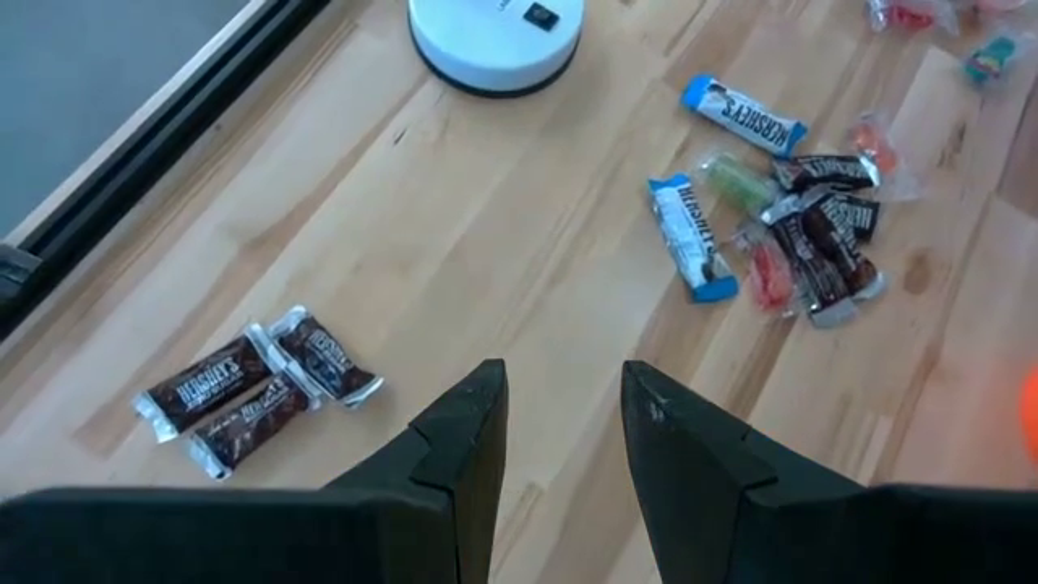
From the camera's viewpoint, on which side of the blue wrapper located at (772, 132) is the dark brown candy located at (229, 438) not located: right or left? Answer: Right.
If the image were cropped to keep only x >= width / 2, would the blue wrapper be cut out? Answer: No.
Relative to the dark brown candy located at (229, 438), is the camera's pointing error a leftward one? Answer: No.
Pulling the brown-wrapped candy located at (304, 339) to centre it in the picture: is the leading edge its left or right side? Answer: Right.
